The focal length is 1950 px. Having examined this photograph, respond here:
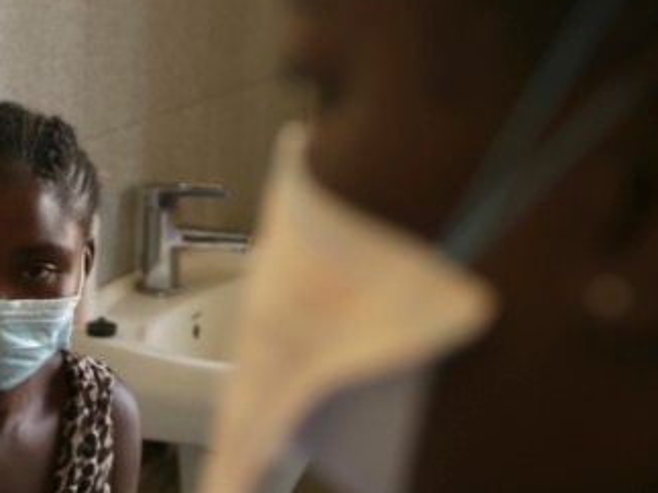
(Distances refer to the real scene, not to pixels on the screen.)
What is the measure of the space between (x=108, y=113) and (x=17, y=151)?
658 mm

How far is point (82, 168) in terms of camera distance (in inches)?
74.9

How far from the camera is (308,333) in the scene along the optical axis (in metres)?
0.64

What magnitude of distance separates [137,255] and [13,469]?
2.59 feet

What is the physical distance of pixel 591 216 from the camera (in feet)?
1.80

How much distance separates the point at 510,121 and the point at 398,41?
41mm

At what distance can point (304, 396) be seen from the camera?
640mm

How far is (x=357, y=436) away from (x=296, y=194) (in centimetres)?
8

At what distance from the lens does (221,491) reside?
0.66m

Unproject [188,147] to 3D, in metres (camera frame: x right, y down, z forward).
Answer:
(-0.20, -0.14, 2.72)

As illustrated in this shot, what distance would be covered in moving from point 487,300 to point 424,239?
0.03 meters

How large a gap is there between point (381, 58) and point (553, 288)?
83 mm

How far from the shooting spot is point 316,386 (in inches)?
25.1

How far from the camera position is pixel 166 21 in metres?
2.61

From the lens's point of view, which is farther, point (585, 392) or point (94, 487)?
point (94, 487)

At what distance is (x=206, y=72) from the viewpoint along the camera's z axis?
275 centimetres

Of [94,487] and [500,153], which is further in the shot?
[94,487]

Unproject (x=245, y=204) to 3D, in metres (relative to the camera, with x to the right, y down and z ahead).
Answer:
(-0.13, -0.06, 2.96)

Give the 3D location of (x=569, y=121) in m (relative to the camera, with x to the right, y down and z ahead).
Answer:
(0.07, -0.03, 0.54)

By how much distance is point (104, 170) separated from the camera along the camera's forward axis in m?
2.49

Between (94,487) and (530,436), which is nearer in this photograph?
(530,436)
